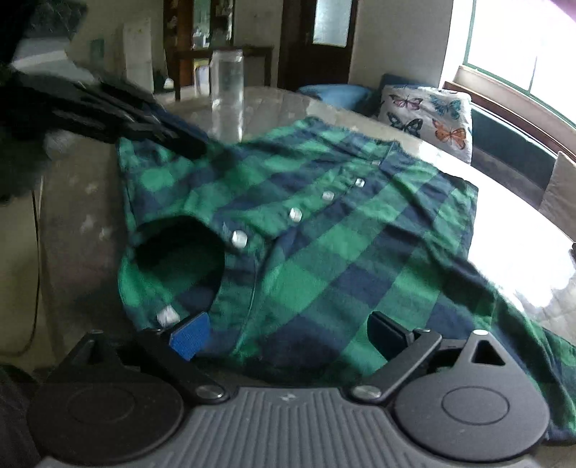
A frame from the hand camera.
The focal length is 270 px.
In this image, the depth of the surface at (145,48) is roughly 9.9 feet.
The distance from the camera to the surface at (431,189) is 1.1 feet.
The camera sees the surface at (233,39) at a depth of 8.2 feet.
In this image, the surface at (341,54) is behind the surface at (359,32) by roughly 1.3 feet.
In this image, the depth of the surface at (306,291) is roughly 0.7 feet.
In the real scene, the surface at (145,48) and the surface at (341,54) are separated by 11.2 feet, point to point.
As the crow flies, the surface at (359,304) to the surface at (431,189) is 0.8 feet.
